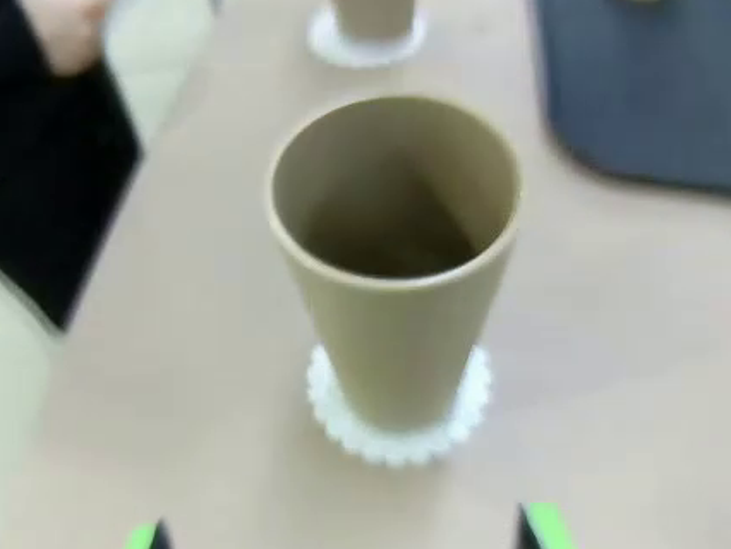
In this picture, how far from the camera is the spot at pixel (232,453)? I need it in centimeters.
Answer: 31.9 cm
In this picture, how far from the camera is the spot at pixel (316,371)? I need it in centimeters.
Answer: 34.3 cm
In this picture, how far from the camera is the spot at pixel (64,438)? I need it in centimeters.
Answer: 32.7 cm
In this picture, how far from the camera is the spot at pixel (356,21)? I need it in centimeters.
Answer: 47.0 cm
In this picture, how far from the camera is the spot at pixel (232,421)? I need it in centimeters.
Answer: 32.9 cm
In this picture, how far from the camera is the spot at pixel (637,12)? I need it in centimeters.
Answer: 52.2 cm
